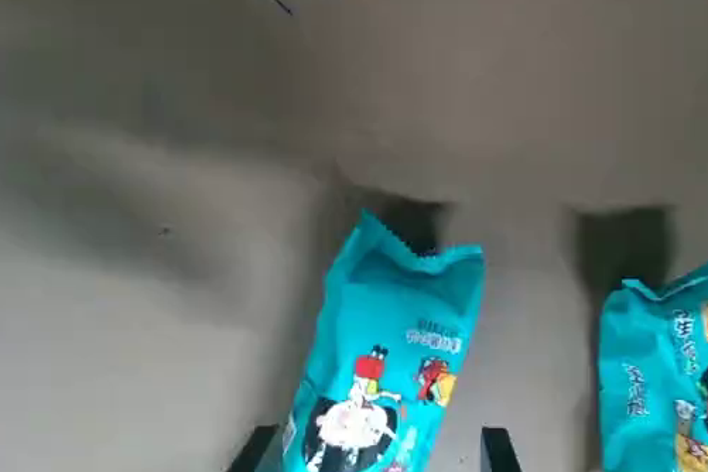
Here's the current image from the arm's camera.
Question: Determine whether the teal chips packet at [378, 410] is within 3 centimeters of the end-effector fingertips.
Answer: Yes

